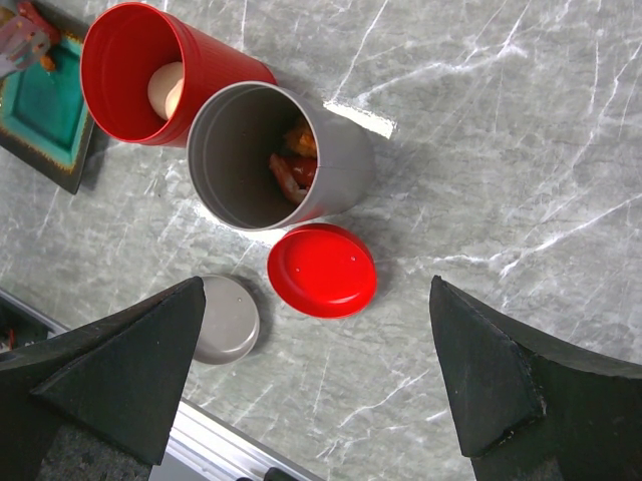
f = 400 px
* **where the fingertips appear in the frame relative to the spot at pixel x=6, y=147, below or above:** Below.
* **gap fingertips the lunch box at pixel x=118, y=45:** 312 millimetres.
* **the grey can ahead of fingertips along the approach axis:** 162 millimetres.
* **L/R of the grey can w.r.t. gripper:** Right.
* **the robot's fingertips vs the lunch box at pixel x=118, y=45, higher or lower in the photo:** Lower.
